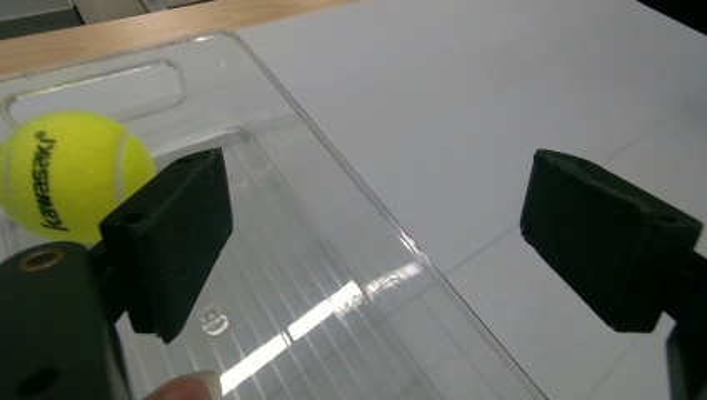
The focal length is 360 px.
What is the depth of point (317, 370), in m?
0.172
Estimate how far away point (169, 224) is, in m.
0.071
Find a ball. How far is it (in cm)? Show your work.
Position in the image: (70, 170)
Edges: (22, 224), (111, 120)
Span in the image = sqrt((111 - 22)**2 + (224 - 120)**2) = 137 px
Actual span ~ 6.0 cm
Distance from the camera = focal length * actual span / span in the image = 360 * 6.0 / 137 = 15.8 cm
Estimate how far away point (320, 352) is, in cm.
17.7
